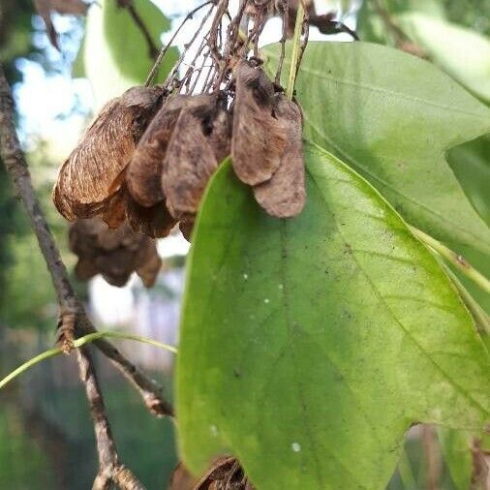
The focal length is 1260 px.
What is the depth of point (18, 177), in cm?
27.4
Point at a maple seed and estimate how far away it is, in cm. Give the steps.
Pixel: (104, 154)
Edge pixels: (64, 216), (146, 88)
Size in pixels = sqrt((146 - 64)^2 + (216 - 88)^2) = 152 px
True size ≈ 2.7 cm
Depth = focal length * true size / size in pixels = 1260 * 2.7 / 152 = 22.4 cm
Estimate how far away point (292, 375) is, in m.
0.20
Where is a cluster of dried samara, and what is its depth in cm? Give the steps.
Pixel: (183, 155)
Edge pixels: (55, 184), (301, 128)
Size in pixels = sqrt((301 - 55)^2 + (184 - 128)^2) = 252 px
True size ≈ 4.1 cm
Depth = focal length * true size / size in pixels = 1260 * 4.1 / 252 = 20.5 cm
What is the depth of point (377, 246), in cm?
21.0
